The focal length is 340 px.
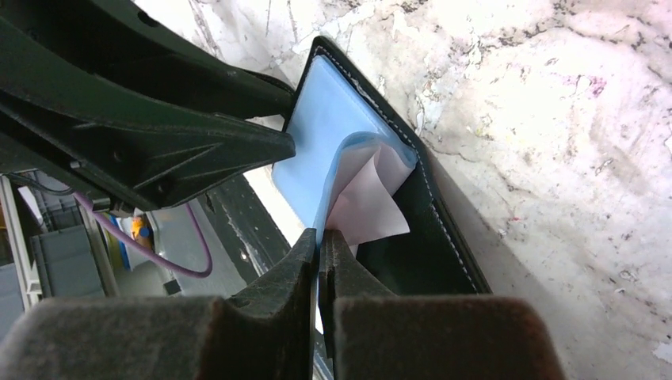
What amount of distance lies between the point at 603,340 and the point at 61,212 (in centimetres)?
252.2

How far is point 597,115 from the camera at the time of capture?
0.091 metres

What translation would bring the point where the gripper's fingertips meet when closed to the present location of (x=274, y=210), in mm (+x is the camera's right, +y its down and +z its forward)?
(-42, -5, 112)

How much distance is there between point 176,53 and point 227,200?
19.5 centimetres

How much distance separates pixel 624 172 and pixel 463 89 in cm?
5.3

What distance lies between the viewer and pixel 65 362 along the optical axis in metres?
0.030

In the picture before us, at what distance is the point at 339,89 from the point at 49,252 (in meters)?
2.207

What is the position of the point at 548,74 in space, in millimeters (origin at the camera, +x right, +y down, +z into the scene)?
(60, -34, 97)

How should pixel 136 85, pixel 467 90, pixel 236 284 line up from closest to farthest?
pixel 467 90 → pixel 136 85 → pixel 236 284

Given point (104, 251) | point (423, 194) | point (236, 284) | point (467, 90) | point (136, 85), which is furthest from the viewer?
point (104, 251)

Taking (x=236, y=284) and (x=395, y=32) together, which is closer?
(x=395, y=32)

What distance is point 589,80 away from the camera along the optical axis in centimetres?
9.0

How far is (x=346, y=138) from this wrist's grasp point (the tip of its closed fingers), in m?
0.045

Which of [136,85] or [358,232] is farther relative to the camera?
[136,85]

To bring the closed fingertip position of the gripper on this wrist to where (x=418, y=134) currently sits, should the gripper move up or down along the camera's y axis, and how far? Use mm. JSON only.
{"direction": "up", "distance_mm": 42}

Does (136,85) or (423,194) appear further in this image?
(136,85)

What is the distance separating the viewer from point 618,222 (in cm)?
9.4

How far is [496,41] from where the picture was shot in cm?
10.5

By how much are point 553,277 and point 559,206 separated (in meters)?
0.025

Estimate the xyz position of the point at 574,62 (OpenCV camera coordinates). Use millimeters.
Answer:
(63, -35, 92)

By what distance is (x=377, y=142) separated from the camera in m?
0.141

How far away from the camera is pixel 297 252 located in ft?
0.364

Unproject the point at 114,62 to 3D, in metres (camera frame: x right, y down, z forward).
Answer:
(-0.104, -0.061, 0.158)

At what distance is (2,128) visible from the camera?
125 millimetres

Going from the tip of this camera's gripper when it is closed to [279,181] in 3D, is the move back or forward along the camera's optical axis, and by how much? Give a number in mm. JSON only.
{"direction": "forward", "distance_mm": 65}

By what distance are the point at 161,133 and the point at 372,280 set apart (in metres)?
0.112

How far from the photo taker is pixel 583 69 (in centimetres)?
9.0
